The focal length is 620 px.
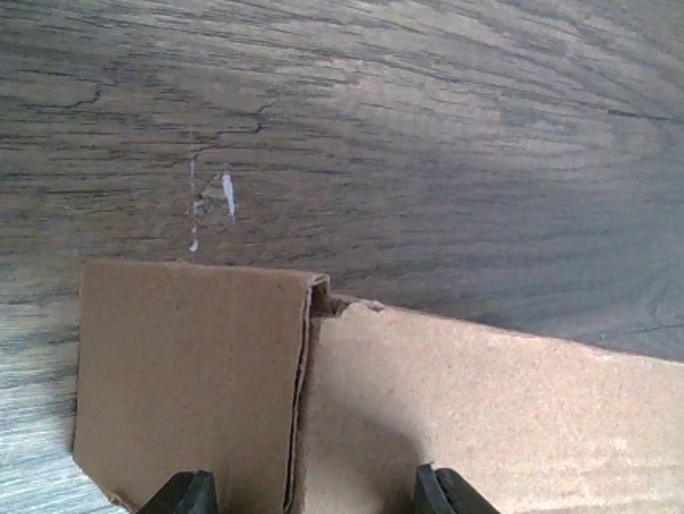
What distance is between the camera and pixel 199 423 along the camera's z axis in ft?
0.32

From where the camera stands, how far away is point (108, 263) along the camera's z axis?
13.9cm

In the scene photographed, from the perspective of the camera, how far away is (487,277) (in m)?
0.24

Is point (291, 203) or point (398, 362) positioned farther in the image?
point (291, 203)

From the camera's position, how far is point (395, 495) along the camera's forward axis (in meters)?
0.09

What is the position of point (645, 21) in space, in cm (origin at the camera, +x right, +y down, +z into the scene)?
(13.8, -10.7, 29.0)

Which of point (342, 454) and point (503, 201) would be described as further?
point (503, 201)

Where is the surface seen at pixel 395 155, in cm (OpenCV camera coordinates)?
(1.7, -3.3, 20.7)

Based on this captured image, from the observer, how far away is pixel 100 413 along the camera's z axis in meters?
0.14

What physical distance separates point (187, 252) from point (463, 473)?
0.319 ft

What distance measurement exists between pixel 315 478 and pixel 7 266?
97 millimetres

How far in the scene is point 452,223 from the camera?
0.741 feet

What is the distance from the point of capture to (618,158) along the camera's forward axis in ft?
0.94

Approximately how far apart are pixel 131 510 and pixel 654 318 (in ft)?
0.94

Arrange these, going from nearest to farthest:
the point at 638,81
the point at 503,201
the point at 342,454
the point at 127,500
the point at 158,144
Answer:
the point at 342,454
the point at 127,500
the point at 158,144
the point at 503,201
the point at 638,81

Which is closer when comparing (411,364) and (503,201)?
(411,364)

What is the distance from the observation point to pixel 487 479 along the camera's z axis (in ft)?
0.33

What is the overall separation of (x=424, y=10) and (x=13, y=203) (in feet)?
0.47

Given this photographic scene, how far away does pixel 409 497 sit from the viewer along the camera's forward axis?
0.09 metres

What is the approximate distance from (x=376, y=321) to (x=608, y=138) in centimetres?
23.3

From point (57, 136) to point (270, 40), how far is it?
0.07 meters

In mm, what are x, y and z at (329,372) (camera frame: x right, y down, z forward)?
(-2, 15, 82)

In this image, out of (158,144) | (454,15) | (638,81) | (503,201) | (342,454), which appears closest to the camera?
(342,454)
